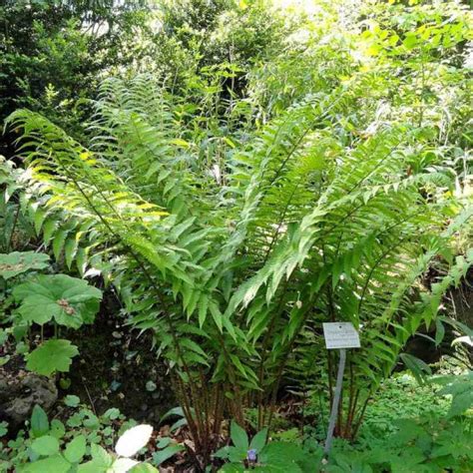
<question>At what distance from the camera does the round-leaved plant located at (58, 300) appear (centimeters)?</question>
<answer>It's roughly 195.4 centimeters from the lens.</answer>
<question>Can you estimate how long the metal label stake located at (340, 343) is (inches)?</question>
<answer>Somewhere around 13.9 inches.</answer>
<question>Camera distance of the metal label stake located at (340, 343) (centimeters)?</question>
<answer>About 186.8 centimeters from the camera.</answer>
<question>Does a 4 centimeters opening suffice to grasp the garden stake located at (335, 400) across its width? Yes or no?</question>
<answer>yes</answer>
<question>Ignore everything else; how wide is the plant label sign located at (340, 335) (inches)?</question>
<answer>Just about 3.8 inches.</answer>
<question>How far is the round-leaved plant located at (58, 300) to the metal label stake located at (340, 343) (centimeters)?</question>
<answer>That's roughly 78.2 centimeters.</answer>
